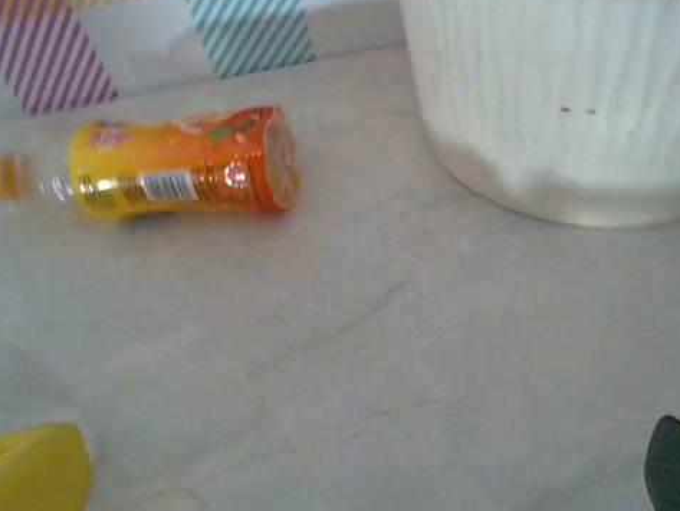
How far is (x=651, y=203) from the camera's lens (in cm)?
28.0

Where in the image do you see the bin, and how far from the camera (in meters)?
(610, 48), 0.212 meters

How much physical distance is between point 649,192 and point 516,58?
0.338 ft

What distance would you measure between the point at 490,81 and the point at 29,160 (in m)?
0.296

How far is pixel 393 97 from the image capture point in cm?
41.2

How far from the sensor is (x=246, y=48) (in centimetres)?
46.0

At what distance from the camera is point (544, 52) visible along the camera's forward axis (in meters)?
0.223

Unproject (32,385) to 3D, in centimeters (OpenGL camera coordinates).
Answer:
(-16.4, -6.9, -30.6)

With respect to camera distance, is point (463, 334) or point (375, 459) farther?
point (463, 334)

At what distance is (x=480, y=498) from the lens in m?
0.227

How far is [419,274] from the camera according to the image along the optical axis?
304 mm

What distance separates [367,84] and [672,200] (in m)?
0.235

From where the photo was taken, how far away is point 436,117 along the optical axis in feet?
1.030

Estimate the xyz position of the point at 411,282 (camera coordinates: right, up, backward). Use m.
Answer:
(0.039, -0.014, -0.302)

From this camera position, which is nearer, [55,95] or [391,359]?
[391,359]

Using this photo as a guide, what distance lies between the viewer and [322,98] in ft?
1.401

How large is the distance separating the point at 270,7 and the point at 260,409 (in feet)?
1.028

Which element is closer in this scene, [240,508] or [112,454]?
[240,508]
